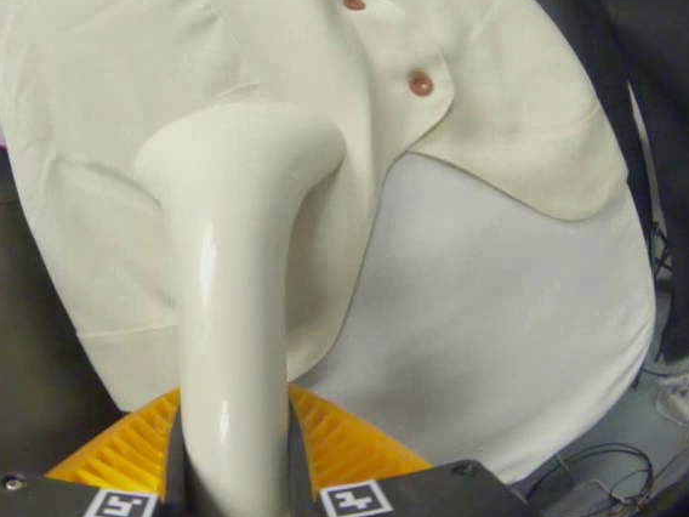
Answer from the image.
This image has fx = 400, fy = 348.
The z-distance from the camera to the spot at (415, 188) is 0.22 m.
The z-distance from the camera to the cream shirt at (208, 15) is 0.19 m.
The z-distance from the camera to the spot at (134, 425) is 0.10 m.
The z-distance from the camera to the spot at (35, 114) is 0.18 m.
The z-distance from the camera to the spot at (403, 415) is 0.22 m.
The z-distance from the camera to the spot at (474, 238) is 0.22 m.
